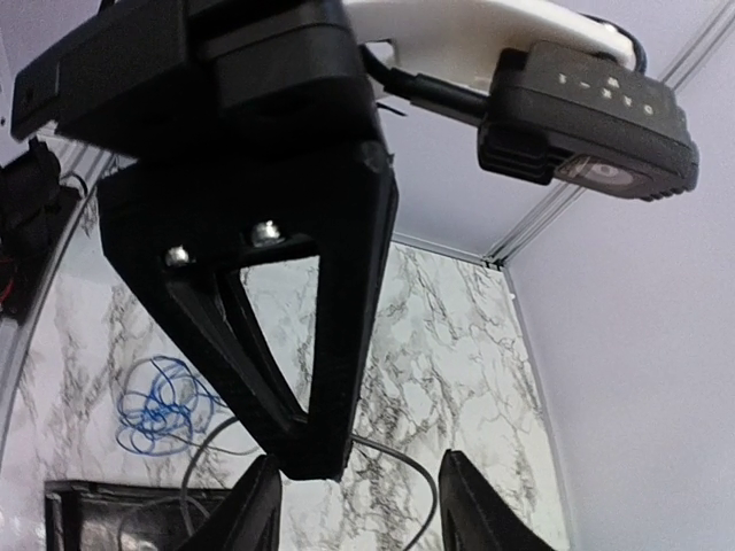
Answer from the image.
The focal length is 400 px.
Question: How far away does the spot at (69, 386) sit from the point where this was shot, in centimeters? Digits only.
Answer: 30.8

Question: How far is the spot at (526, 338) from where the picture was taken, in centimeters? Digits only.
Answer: 65.1

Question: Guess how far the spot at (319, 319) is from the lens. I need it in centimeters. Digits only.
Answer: 7.8

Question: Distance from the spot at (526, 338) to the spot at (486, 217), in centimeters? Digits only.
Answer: 23.4

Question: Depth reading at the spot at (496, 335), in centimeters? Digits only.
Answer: 61.8

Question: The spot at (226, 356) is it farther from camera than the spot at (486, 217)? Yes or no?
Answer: No.

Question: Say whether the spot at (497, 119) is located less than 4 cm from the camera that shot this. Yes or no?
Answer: No.

